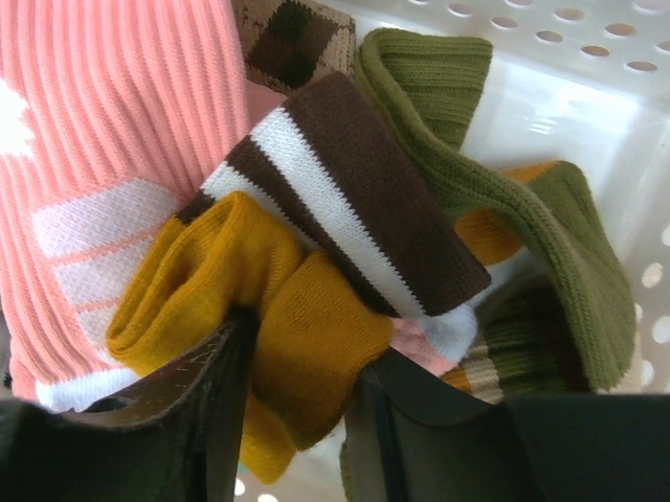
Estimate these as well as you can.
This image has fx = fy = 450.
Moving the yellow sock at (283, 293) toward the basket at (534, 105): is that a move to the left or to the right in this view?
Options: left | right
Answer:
right
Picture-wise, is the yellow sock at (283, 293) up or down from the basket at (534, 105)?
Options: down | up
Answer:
down
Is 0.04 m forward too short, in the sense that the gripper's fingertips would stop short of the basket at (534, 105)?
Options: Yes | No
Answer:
Yes
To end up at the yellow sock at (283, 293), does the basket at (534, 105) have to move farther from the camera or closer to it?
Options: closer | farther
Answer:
closer
